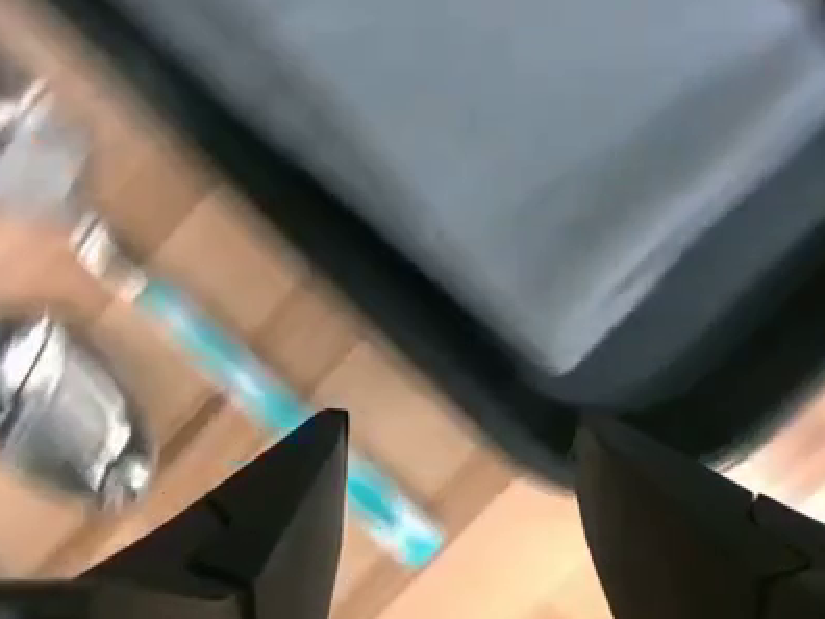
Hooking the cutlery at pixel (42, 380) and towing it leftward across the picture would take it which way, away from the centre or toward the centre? Away from the centre
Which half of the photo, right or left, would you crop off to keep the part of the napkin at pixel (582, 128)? Left
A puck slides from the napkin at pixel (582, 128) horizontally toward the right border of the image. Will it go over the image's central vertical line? No
